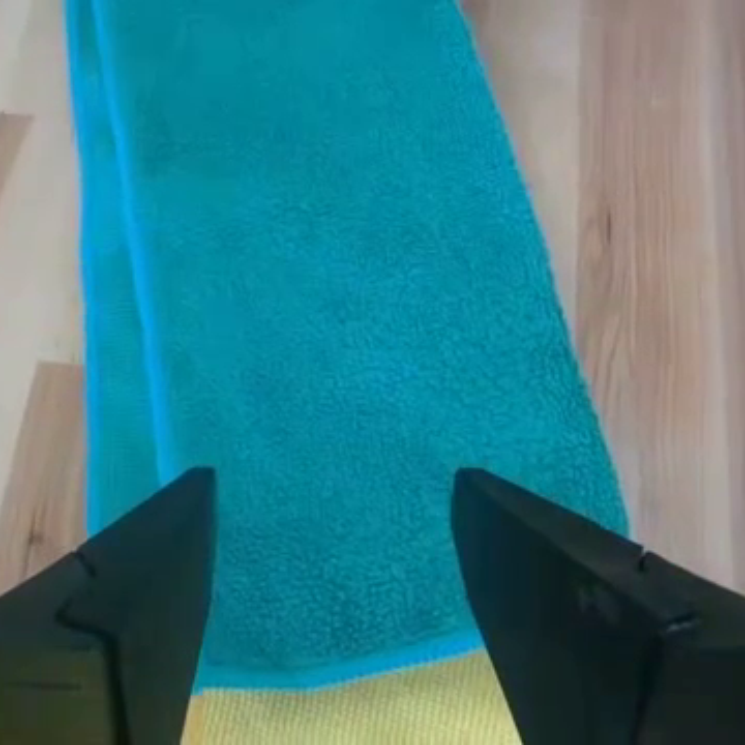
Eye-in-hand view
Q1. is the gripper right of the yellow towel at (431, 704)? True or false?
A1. false

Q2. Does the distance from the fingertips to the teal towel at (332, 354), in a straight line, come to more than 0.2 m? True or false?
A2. false

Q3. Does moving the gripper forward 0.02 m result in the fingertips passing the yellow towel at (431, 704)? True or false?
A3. false

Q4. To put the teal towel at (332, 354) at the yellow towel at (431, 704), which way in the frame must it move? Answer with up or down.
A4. down

